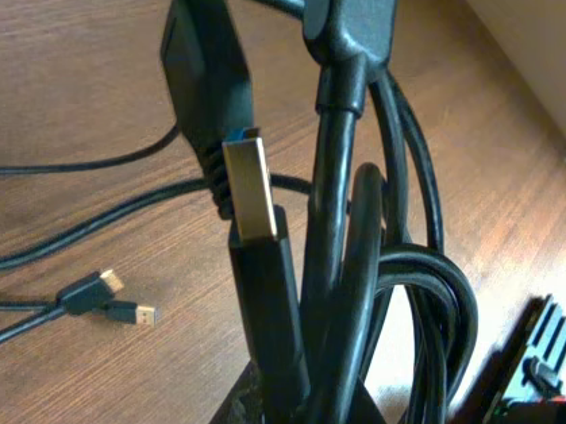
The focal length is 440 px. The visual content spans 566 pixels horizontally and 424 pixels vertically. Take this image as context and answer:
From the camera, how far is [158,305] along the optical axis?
0.322m

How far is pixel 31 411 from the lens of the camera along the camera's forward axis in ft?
0.873

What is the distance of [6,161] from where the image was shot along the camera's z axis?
0.314 meters

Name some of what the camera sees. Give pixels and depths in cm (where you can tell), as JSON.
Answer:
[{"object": "cables", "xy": [347, 285]}, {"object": "USB plug", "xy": [251, 184], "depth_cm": 7.4}]

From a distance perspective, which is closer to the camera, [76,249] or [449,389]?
[449,389]

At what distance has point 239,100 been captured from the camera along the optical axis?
0.081m

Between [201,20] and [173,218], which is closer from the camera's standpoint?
[201,20]

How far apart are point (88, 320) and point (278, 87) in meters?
0.289

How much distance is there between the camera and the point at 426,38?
2.109ft

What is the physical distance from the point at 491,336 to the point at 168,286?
13.94 inches

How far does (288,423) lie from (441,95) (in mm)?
608

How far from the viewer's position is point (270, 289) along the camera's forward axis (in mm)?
73

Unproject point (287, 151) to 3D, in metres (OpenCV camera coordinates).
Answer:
(0.005, -0.059, 0.434)

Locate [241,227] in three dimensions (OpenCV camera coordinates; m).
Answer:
(-0.007, 0.003, 0.074)

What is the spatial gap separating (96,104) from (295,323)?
0.342 m

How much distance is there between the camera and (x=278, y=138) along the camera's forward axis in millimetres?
435

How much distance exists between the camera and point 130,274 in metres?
0.322

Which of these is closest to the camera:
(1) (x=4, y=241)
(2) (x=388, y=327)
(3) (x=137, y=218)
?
(1) (x=4, y=241)
